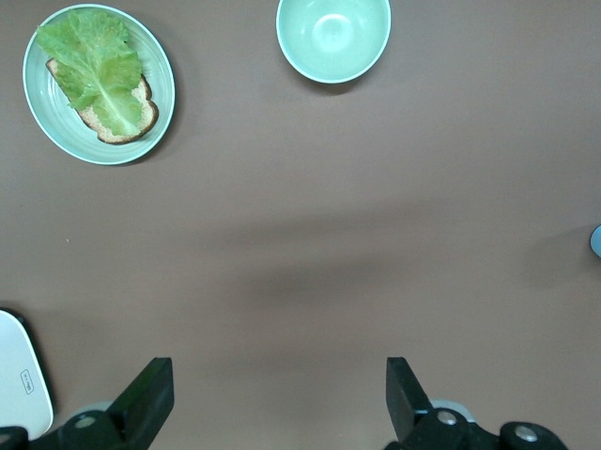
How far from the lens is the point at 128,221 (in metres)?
0.540

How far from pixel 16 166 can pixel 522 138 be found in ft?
2.374

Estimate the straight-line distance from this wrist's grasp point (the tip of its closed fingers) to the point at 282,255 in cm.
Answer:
38.4

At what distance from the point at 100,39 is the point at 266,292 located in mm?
406

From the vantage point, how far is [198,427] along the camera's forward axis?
2.036 feet

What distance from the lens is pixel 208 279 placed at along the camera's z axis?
1.831 feet

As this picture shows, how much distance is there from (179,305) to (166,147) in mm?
241

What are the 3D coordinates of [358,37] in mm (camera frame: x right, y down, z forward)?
(70, -245, 463)

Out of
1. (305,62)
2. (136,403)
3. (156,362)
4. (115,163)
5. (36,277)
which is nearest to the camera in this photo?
(136,403)

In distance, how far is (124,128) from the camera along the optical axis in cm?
47.0

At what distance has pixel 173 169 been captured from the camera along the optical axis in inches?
20.51

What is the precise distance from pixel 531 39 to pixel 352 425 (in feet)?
2.086

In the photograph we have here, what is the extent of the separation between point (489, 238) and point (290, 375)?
1.236ft

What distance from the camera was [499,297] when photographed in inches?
21.88

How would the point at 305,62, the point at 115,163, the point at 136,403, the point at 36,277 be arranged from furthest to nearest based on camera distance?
the point at 36,277, the point at 115,163, the point at 305,62, the point at 136,403

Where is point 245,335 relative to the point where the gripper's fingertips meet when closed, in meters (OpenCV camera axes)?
(-0.082, 0.107, 0.414)

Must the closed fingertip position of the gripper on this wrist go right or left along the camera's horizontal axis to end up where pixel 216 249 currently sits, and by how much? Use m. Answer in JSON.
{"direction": "left", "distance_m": 0.120}

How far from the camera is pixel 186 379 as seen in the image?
599 mm

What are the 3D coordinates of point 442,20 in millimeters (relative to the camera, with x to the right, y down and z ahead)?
(182, -273, 470)

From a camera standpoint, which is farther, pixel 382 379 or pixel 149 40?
pixel 382 379

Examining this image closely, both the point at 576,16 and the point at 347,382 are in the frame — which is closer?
the point at 576,16

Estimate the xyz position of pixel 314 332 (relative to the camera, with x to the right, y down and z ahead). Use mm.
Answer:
(17, 163, 575)

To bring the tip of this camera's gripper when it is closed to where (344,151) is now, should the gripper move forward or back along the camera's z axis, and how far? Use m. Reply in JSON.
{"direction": "forward", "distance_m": 0.347}

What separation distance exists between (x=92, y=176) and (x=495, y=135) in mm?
577

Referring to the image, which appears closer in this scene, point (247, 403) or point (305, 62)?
point (305, 62)

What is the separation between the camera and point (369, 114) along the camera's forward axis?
499 mm

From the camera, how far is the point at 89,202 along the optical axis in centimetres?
53.4
